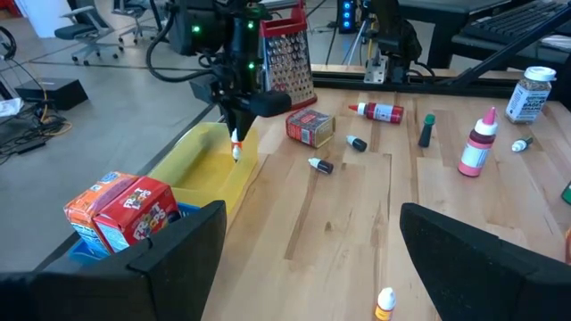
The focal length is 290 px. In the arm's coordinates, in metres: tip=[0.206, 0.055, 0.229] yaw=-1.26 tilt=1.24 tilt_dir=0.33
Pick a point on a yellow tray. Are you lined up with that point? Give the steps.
Yellow tray: at (197, 168)
Spot straight below the gripper: below the image
Gap right in the image ~ -0.183 m
Gap up in the image ~ 0.301 m
Image right, in the arm's axes = (cos(yaw), sin(yaw)) = (cos(-1.26), sin(-1.26)) = (0.306, -0.952)
Image up, in the arm's axes = (-sin(yaw), cos(yaw)) = (0.952, 0.306)
Move = gap right * image right + gap up * image up = -0.183 * (0.306, -0.952) + 0.301 * (0.952, 0.306) = (0.231, 0.266) m
New position = tip + move = (0.206, 0.055) + (0.231, 0.266) = (0.437, 0.321) m
Distance to move = sqrt(0.231**2 + 0.266**2) = 0.352 m
Lined up (within 0.02 m)? 0.352 >= 0.02, so no
